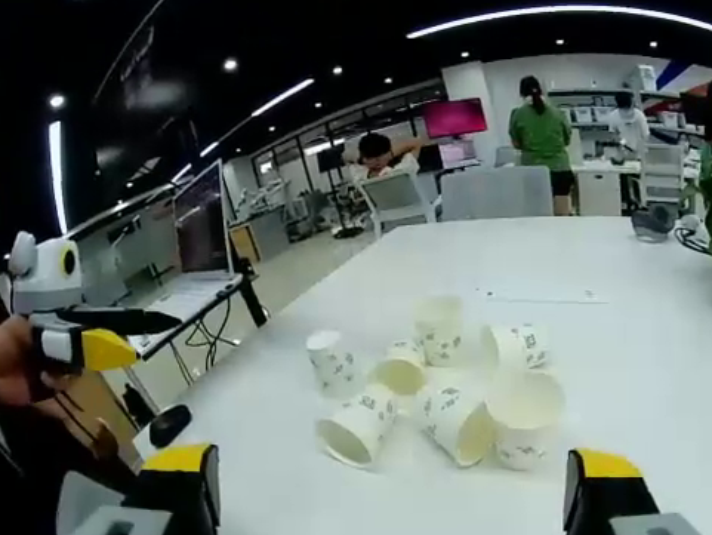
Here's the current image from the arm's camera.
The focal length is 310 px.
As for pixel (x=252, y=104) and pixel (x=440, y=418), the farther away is pixel (x=252, y=104).
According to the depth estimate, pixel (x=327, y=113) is 4981 millimeters from the camera.
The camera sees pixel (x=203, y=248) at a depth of 673 millimeters.
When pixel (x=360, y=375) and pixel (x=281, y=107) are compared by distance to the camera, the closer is pixel (x=360, y=375).
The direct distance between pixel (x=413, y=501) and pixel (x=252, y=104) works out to 4932 millimeters.
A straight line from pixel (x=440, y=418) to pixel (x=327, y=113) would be 5532 millimeters long.
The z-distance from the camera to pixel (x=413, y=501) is 238 millimeters.
